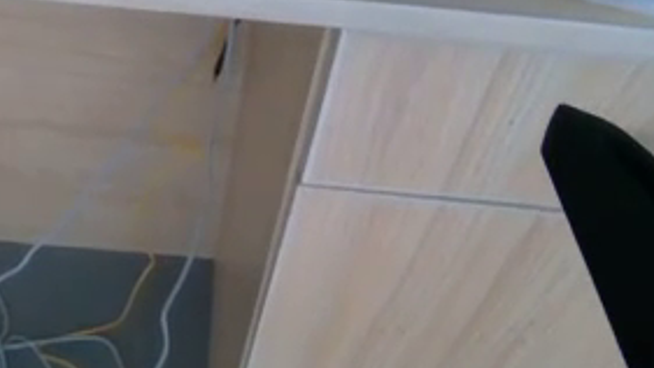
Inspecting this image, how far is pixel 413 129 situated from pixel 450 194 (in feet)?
0.227

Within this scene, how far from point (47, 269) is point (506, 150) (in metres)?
0.992

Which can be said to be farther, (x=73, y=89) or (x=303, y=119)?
(x=73, y=89)

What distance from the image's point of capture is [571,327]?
66.5cm

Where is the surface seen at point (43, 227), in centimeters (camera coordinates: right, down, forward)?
(-48.2, 7.6, 125.4)

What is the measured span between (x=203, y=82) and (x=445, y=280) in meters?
0.536

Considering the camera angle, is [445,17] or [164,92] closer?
[445,17]

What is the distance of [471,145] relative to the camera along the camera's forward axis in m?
0.492

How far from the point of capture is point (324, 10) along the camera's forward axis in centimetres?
40.0

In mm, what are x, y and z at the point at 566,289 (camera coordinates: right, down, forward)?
(179, 81, 621)

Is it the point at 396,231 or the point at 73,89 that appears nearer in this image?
the point at 396,231

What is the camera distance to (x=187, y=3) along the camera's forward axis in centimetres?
38.8

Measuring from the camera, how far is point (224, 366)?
0.899m

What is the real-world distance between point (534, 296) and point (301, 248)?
192 mm

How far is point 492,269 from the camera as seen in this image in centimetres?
59.7

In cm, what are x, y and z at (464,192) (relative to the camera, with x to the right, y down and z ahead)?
(8.9, 0.6, 52.5)

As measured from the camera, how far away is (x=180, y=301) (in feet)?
4.218

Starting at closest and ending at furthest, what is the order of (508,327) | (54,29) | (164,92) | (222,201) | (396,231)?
(396,231), (508,327), (54,29), (164,92), (222,201)

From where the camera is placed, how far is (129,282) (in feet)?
4.228

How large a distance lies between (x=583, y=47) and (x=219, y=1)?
196mm

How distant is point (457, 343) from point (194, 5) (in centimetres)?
40.8

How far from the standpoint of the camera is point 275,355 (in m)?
0.683

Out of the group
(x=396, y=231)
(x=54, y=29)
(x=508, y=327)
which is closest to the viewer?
(x=396, y=231)
